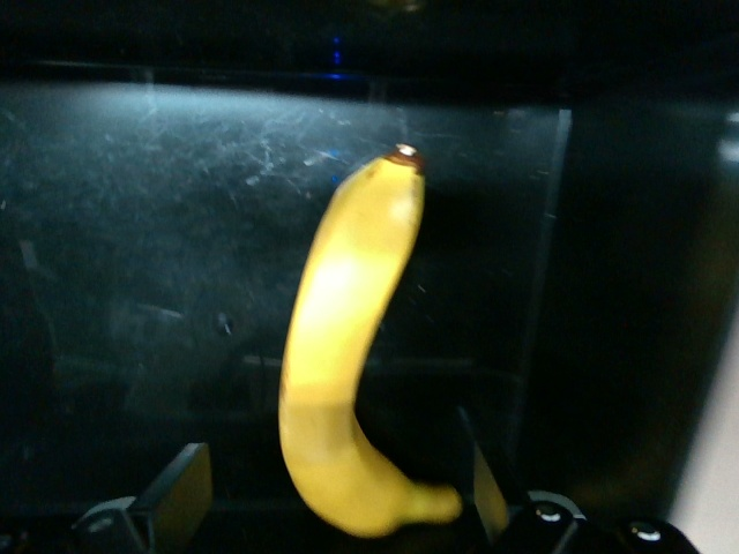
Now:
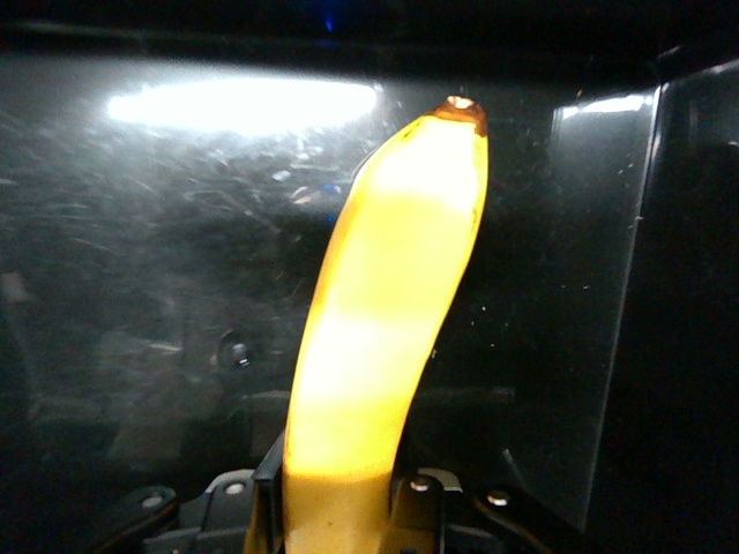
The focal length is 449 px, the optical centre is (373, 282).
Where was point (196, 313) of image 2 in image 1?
[188, 291]
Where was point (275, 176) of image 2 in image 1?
[247, 181]
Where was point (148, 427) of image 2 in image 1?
[151, 383]
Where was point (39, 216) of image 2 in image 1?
[59, 213]
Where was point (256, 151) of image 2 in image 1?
[231, 161]
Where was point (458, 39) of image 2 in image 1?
[396, 71]
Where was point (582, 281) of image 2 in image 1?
[505, 267]
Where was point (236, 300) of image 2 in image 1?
[219, 281]
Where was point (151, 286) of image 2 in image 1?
[151, 270]
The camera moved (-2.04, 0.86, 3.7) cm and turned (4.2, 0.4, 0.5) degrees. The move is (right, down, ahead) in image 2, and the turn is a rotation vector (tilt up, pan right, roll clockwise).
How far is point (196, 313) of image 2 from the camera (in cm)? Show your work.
Same point in image 1: (188, 291)
Lens distortion: small
With the camera's turn undone = (188, 291) rotated by (-4.2, -0.4, -0.5) degrees = (184, 326)
Disparity in y = 326 - 313 = 13 px
Pixels from centre = 326 - 282 = 44 px
Depth = (focal length * move down - pixels from centre * move ahead) / disparity = (449 * 0.86 - 44 * 3.7) / 13 = (386.14 - 162.8) / 13 = 223.34 / 13 = 17.2 cm
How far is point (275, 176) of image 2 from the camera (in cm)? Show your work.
Same point in image 1: (247, 181)
Lens distortion: small
With the camera's turn undone = (247, 181) rotated by (-4.2, -0.4, -0.5) degrees = (245, 216)
Disparity in y = 216 - 176 = 40 px
Pixels from centre = 216 - 282 = -66 px
Depth = (focal length * move down - pixels from centre * move ahead) / disparity = (449 * 0.86 - (-66) * 3.7) / 40 = (386.14 - (-244.2)) / 40 = 630.34 / 40 = 15.8 cm
